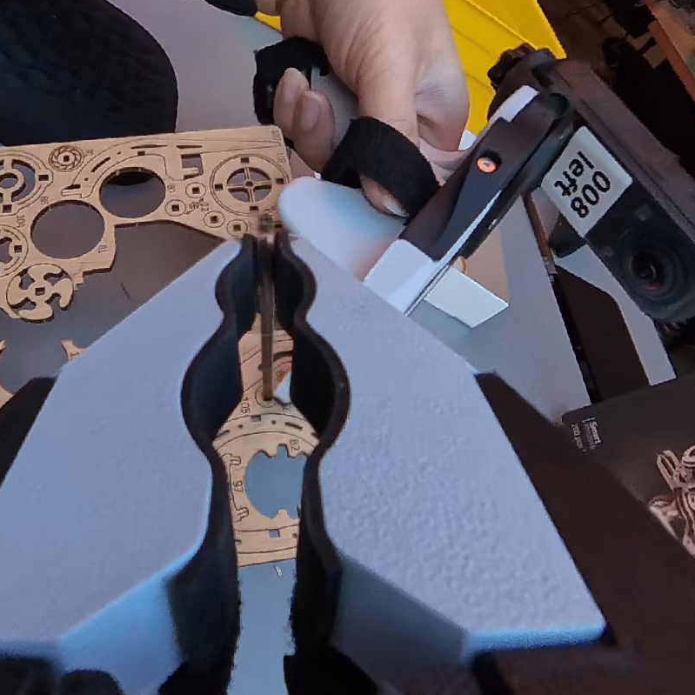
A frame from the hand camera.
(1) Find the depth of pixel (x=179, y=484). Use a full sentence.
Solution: Along the camera's viewing axis, pixel (x=179, y=484) is 7.9 centimeters out.
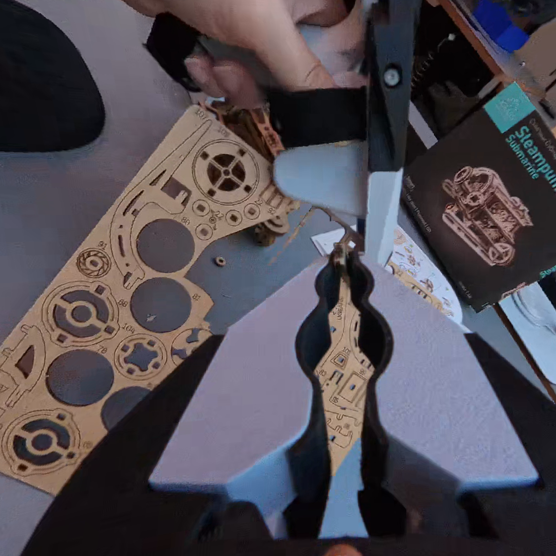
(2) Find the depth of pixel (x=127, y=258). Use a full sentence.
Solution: Along the camera's viewing axis, pixel (x=127, y=258) is 19.5 centimeters out.
